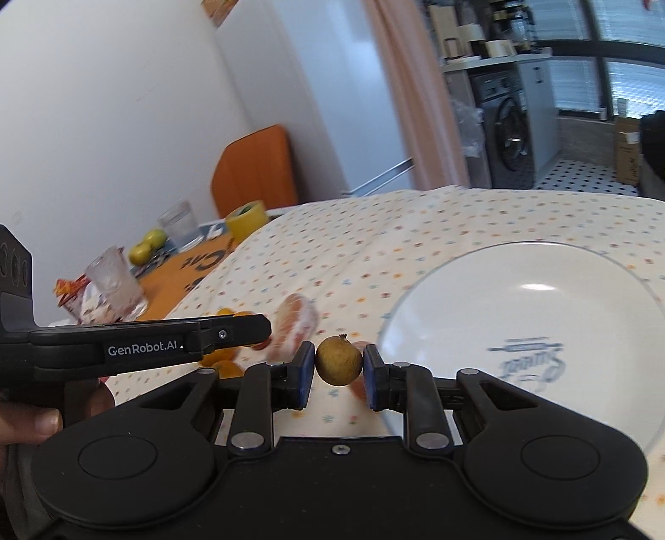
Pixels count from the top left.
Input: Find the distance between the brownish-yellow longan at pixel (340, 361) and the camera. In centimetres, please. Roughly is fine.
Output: about 12 cm
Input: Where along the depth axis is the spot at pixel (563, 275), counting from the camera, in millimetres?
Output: about 201 mm
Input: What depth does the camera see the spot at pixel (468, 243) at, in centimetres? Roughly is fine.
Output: about 32 cm
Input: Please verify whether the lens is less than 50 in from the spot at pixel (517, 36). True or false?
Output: false
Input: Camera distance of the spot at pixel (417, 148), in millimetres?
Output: about 1109 mm
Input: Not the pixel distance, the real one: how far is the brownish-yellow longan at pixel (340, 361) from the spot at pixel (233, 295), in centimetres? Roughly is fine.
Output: about 31 cm
